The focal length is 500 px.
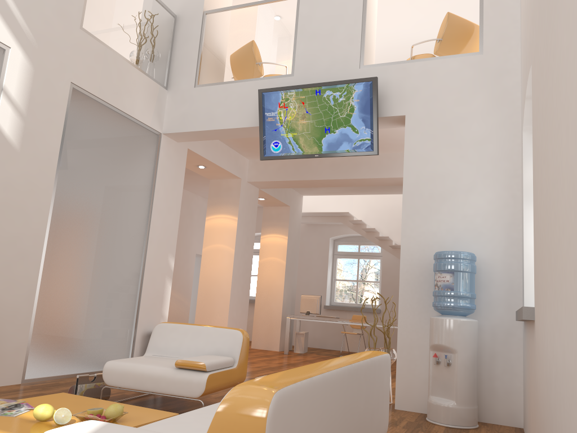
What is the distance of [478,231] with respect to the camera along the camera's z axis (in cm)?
483

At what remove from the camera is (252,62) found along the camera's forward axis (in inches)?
246

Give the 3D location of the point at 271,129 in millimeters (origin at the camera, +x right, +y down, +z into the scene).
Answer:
(-198, -1004, 5762)

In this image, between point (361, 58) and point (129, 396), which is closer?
point (129, 396)

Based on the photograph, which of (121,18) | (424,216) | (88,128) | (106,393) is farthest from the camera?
(121,18)

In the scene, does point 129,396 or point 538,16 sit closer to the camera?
point 538,16

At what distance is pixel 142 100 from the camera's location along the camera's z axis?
619 centimetres

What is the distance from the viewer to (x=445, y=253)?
14.7ft

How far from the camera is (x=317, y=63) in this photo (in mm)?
5871

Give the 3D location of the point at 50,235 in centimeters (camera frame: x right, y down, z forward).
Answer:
(-235, 19, 495)

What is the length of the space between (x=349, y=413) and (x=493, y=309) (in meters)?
2.99

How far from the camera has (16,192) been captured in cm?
457

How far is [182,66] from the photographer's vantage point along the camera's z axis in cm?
665

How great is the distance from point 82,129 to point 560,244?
4.85 m

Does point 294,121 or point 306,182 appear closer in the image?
point 294,121

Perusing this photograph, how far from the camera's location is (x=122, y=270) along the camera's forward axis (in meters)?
5.89

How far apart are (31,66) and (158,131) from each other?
6.36ft

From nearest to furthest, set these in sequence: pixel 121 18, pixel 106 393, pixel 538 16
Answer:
pixel 538 16 < pixel 106 393 < pixel 121 18

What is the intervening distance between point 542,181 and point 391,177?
529cm

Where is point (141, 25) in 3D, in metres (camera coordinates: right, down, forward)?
(-1.83, -2.37, 6.19)

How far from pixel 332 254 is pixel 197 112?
6.74 m

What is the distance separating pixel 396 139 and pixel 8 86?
4.93 m

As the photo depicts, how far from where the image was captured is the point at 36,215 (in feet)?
15.6
